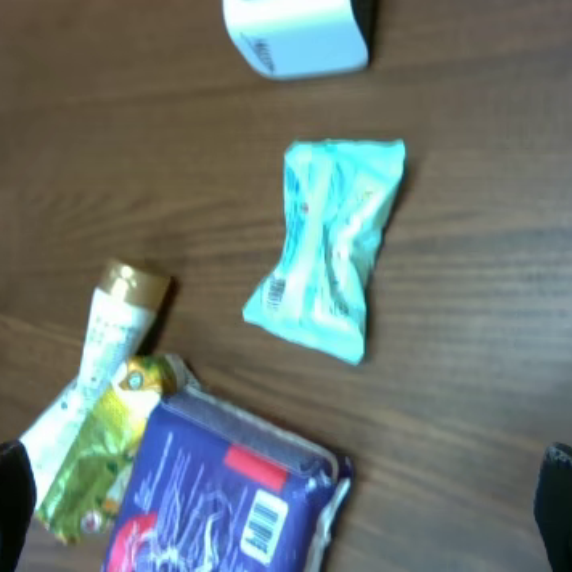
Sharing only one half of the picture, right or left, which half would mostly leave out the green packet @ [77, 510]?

Right.

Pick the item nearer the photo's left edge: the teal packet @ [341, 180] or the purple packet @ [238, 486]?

The purple packet.

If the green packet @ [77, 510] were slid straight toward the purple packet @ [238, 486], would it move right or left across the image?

Right.

